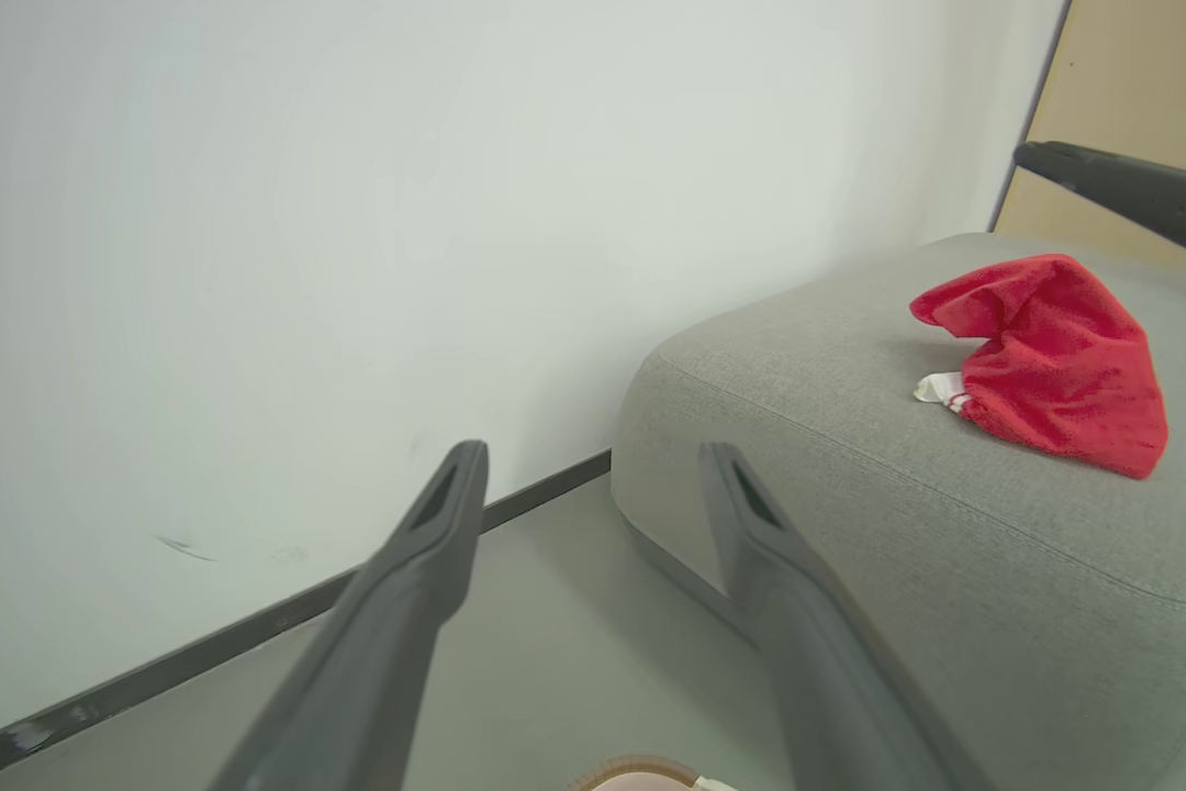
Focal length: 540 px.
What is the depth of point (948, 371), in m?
0.52
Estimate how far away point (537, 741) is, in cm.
59.7
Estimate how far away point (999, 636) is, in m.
0.40
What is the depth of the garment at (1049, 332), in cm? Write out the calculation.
Physical size ≈ 15.5 cm
Edge pixels: (1018, 444), (1071, 258)
Size in pixels = √((1071 − 1018)² + (444 − 258)²) = 193 px
Depth = focal length × physical size ÷ size in pixels = 540 × 15.5 ÷ 193 = 43.4 cm
